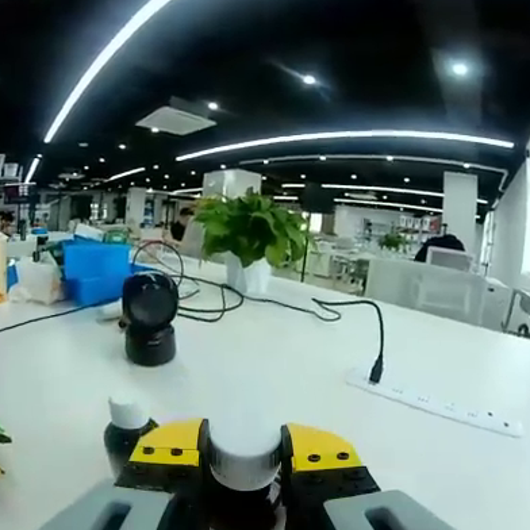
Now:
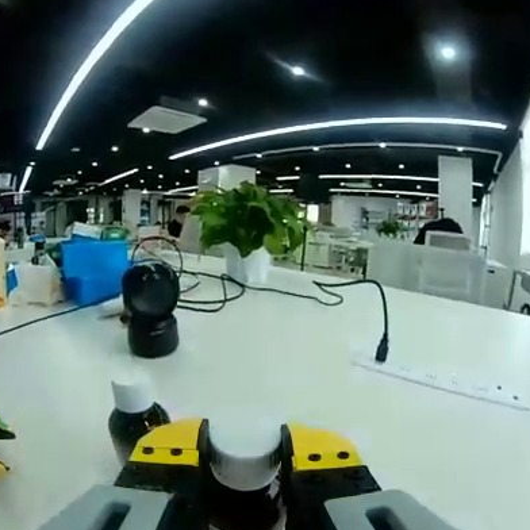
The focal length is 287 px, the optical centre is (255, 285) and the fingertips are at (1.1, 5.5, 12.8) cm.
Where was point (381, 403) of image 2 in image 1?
[373, 425]
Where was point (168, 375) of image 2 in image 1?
[164, 384]
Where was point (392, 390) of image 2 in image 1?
[386, 410]
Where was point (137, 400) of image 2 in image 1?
[132, 418]
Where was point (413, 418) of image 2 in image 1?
[403, 441]
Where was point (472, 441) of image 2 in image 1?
[460, 467]
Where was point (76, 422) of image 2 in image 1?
[71, 428]
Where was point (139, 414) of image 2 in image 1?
[135, 430]
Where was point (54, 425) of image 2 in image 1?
[50, 429]
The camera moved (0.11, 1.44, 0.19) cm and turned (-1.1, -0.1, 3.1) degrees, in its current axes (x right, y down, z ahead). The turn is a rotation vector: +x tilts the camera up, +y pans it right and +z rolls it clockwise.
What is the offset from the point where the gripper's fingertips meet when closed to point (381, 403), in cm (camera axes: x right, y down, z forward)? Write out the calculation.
Match in image 1: (373, 425)
Lens distortion: too large to triangulate
Depth by eye: about 29.7 cm
Right of the camera: about 15.1 cm
Down from the camera: about 14.0 cm
Offset = (right, down, depth) - fingertips = (15.1, 14.0, 29.7) - (1.1, 5.5, 12.8) = (14.0, 8.5, 16.9) cm
Would closing now pinch that exact spot? no
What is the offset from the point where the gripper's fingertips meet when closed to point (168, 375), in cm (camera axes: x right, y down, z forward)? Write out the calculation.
Match in image 1: (164, 384)
Lens distortion: too large to triangulate
Depth by eye: about 35.6 cm
Right of the camera: about -11.6 cm
Down from the camera: about 11.9 cm
Offset = (right, down, depth) - fingertips = (-11.6, 11.9, 35.6) - (1.1, 5.5, 12.8) = (-12.7, 6.4, 22.8) cm
Would closing now pinch that exact spot? no
